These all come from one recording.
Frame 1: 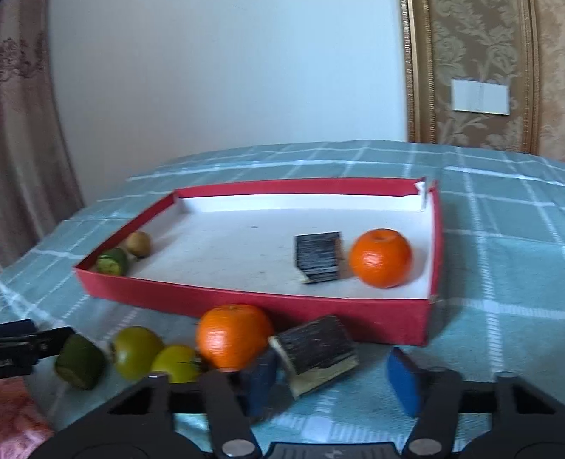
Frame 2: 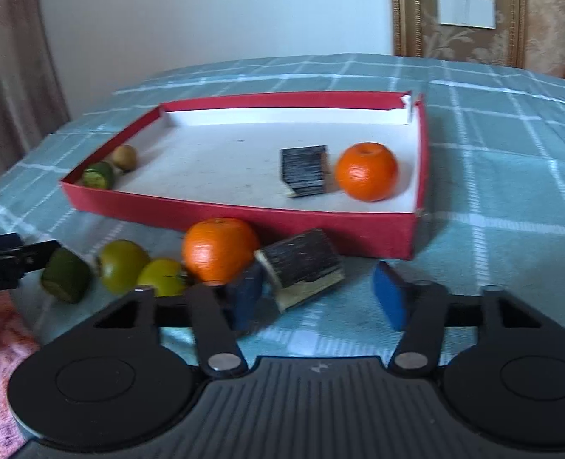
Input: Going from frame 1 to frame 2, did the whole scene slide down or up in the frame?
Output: Up.
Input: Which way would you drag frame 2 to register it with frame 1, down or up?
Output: Down.
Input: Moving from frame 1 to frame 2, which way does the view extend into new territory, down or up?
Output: Down.
